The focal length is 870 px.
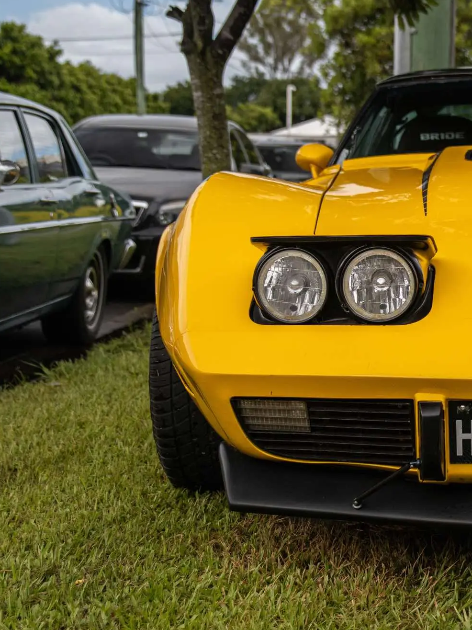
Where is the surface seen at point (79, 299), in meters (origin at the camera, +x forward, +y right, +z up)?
(5.32, -0.95, 0.09)

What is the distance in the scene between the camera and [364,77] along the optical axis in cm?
1658

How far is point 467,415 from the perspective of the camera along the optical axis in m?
1.96

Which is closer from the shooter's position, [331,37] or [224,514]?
[224,514]

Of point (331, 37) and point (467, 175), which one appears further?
point (331, 37)

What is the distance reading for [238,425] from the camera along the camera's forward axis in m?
2.15

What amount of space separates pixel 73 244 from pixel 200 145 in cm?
132

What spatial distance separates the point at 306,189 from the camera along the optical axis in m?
2.58

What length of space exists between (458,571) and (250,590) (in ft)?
1.79

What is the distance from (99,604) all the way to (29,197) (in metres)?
2.90

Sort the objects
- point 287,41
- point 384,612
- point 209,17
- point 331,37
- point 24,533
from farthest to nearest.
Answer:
point 287,41 → point 331,37 → point 209,17 → point 24,533 → point 384,612

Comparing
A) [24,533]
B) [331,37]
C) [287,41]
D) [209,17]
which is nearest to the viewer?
[24,533]

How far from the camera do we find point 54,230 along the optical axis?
4768 millimetres

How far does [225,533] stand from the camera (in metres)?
2.48

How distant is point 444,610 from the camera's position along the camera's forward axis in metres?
2.03

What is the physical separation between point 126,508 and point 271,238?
3.30 ft

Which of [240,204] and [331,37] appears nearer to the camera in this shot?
[240,204]

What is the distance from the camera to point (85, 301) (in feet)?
17.7

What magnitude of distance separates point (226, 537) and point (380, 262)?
0.93 meters

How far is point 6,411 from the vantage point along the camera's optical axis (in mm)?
3766

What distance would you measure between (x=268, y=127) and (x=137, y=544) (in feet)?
189

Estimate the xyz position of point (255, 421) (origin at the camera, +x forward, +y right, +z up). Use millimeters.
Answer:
(2133, 49, -260)

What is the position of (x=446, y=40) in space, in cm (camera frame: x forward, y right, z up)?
(698, 171, 221)
